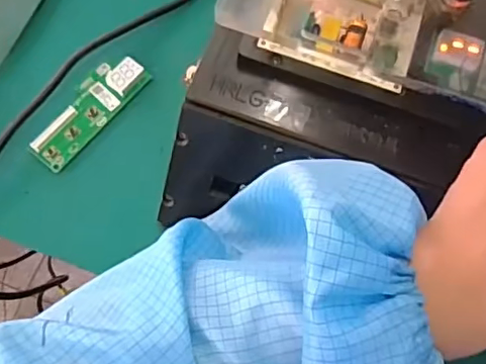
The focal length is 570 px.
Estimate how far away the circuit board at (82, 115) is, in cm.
41.8
